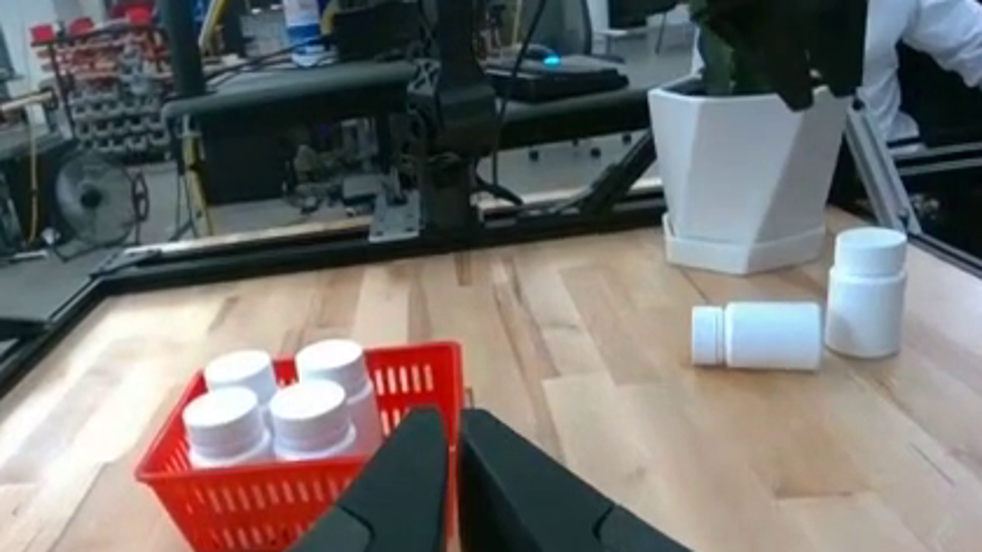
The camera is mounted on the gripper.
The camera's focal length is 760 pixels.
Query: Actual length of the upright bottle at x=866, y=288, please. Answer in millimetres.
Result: approximately 76 millimetres
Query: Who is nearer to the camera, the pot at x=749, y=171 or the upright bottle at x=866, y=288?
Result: the upright bottle
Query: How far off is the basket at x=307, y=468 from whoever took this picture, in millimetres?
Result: approximately 324 millimetres
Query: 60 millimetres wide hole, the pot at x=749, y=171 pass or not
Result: nope
